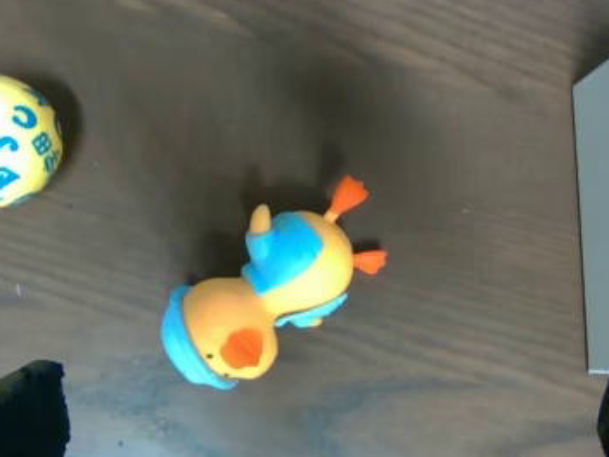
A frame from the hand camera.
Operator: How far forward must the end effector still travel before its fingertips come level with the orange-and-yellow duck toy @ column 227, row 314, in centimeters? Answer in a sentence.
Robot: The approach-axis offset between the TCP and the orange-and-yellow duck toy @ column 227, row 314 is 13.5 cm.
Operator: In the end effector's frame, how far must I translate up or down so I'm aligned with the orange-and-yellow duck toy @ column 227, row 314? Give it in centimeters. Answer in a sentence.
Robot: The up/down move of the end effector in its own frame that lines it up with the orange-and-yellow duck toy @ column 227, row 314 is 8.9 cm down.
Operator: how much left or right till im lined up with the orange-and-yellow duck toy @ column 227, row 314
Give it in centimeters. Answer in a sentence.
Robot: The arm's lateral step to align the jaws with the orange-and-yellow duck toy @ column 227, row 314 is 4.5 cm to the left.
